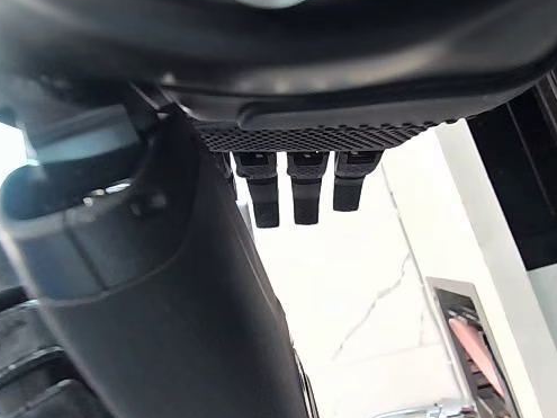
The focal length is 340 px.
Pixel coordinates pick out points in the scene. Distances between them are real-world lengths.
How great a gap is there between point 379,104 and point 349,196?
0.391 ft

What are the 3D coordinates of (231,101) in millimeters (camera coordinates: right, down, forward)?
(-8, -19, 60)

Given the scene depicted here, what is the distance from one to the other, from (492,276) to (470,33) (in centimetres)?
44.7

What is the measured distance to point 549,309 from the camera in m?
0.43

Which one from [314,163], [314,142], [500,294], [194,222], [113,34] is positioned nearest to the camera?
[113,34]

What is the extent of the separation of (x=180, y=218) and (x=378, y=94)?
43mm

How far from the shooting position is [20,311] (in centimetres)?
8.0

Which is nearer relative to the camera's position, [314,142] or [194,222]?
[194,222]

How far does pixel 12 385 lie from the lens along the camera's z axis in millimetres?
78

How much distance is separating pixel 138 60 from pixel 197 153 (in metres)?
0.02

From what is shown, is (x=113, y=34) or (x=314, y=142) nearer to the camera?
(x=113, y=34)

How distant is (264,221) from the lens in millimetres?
179

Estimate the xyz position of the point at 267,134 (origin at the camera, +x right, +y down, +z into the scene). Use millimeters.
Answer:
(-3, -18, 81)

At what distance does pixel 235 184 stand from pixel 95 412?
0.295ft

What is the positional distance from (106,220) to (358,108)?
0.160 feet

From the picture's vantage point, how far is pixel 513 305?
40.4 cm

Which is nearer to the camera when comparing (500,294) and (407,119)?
(407,119)

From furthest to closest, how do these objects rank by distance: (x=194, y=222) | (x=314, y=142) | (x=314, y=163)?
(x=314, y=163) → (x=314, y=142) → (x=194, y=222)

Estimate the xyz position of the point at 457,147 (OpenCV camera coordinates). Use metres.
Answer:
(0.242, -0.083, 0.446)

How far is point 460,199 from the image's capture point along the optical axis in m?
0.44

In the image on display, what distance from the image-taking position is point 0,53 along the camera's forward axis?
0.05 m

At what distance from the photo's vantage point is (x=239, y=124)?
6.8cm

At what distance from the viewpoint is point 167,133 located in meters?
0.06
